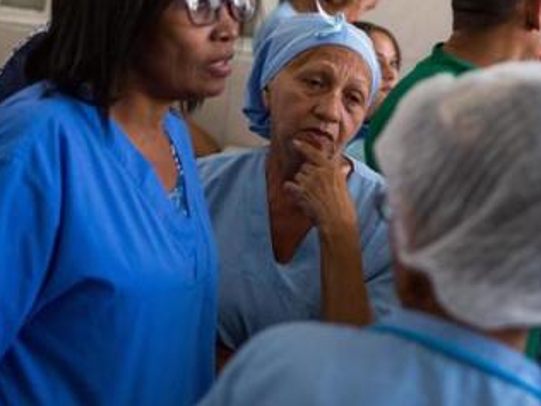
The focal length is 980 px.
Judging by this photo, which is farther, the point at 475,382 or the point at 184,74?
the point at 184,74

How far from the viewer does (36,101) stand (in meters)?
1.22

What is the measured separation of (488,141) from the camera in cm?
78

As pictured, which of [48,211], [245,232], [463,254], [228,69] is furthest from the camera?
[245,232]

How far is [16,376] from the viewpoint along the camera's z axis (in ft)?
4.05

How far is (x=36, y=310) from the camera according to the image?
122cm

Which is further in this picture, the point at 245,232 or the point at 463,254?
the point at 245,232

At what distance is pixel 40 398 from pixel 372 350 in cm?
57

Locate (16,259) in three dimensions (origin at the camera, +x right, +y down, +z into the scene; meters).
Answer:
(-0.30, 0.07, 1.15)

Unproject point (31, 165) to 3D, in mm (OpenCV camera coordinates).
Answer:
(-281, -45, 1160)

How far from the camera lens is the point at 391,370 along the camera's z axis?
0.81m

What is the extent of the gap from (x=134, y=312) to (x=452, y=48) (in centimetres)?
111

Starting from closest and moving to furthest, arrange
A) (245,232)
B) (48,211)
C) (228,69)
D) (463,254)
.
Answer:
1. (463,254)
2. (48,211)
3. (228,69)
4. (245,232)

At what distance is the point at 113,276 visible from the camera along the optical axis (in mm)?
1211

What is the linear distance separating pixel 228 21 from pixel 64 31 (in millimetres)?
230

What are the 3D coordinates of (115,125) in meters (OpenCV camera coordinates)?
(-0.21, -0.10, 1.33)

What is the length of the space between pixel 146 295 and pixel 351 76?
0.74 meters

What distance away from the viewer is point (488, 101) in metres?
0.79

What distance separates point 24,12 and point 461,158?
14.1ft

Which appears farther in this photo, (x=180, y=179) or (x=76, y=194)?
(x=180, y=179)

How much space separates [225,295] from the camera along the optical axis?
1.68 metres

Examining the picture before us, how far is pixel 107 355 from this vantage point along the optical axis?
1.23 m

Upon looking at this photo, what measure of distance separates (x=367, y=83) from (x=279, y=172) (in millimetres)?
250
